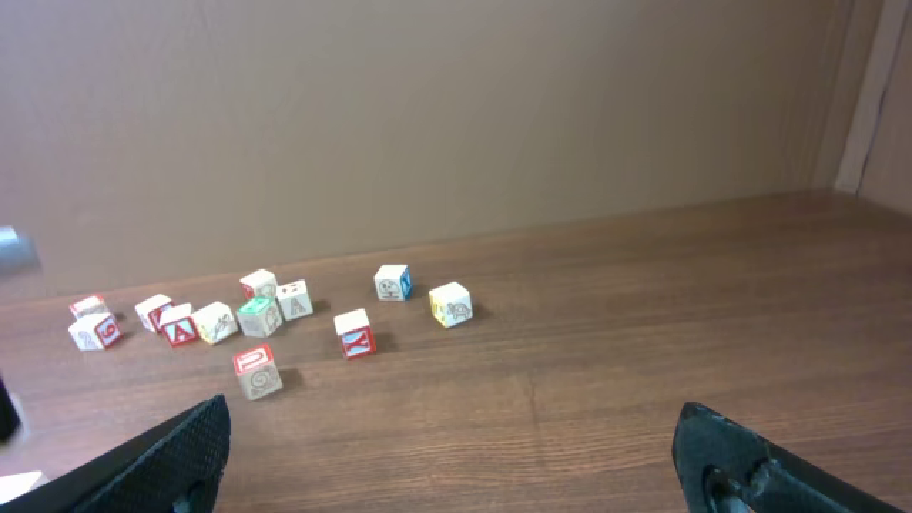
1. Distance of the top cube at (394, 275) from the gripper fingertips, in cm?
41.6cm
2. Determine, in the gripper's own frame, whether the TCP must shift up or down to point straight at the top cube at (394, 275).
down
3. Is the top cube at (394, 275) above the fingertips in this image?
yes
